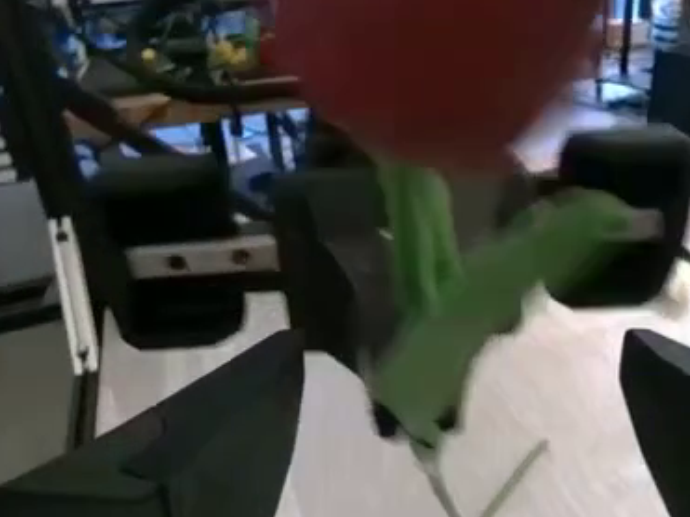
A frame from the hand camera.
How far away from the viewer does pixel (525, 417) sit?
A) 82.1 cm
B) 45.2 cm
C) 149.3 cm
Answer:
B)
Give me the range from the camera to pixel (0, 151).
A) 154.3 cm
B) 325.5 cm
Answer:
A)
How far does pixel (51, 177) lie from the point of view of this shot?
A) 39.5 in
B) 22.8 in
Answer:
B)
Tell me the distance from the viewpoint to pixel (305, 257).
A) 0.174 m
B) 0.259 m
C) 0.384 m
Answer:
A)
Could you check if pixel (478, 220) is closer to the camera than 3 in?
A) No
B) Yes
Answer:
A)
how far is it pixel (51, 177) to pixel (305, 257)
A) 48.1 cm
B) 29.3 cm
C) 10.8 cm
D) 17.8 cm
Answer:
A)
